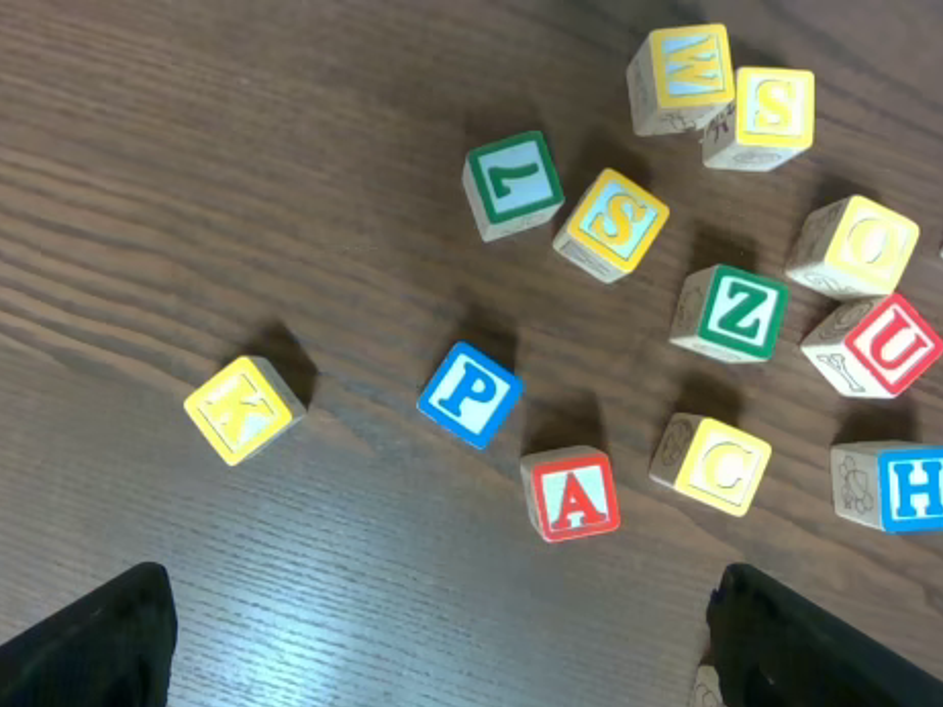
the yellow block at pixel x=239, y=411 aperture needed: 3 cm
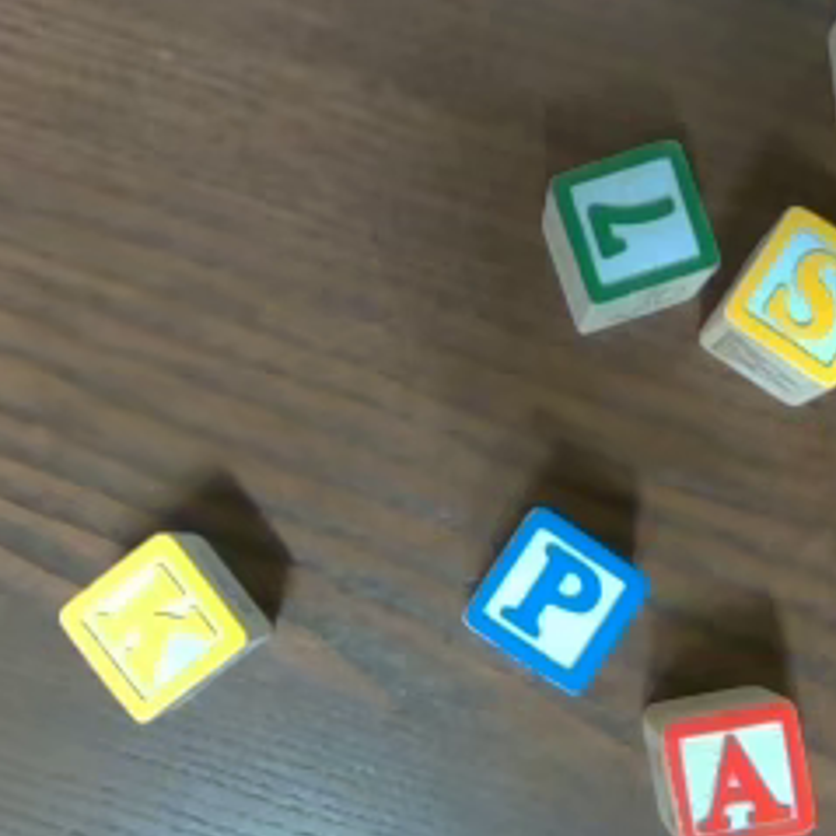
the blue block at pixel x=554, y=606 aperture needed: 3 cm
